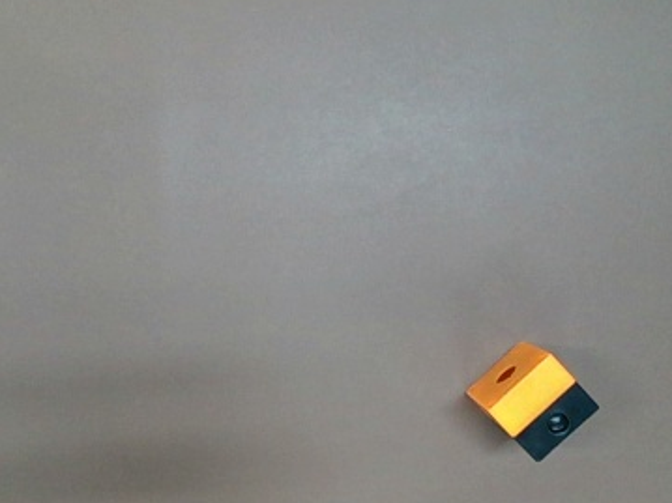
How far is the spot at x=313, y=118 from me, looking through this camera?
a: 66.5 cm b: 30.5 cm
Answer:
a
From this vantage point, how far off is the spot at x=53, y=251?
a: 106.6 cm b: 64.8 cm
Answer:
b
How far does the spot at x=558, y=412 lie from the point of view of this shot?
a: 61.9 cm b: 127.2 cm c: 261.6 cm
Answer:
a
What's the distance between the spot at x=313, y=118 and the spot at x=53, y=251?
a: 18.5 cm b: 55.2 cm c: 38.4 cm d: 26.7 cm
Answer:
d
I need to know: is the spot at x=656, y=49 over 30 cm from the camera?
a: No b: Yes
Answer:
b
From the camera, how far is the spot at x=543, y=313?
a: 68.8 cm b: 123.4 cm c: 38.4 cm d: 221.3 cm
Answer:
a
